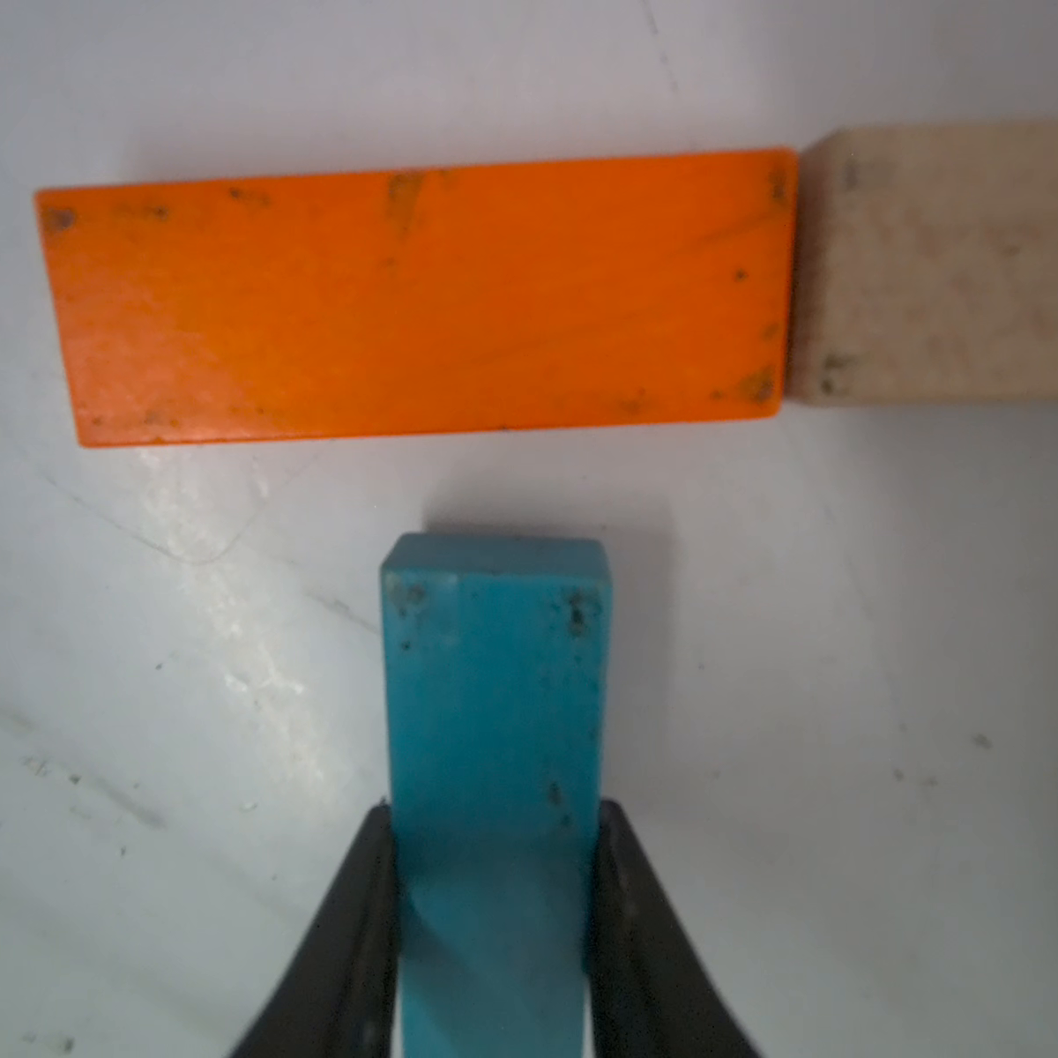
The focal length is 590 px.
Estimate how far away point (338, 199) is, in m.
0.069
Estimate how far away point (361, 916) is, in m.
0.073
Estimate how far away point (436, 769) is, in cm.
7.6
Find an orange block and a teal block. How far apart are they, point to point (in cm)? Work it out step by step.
Orange block: at (556, 292), depth ~ 7.0 cm
Teal block: at (463, 619), depth ~ 7.2 cm
Offset in the image plane ~ 3.8 cm
Depth offset = 7.2 - 7.0 = 0.2 cm
Straight-line distance = sqrt(offset in the image plane**2 + depth offset**2) = sqrt(3.8**2 + 0.2**2) = 3.8 cm
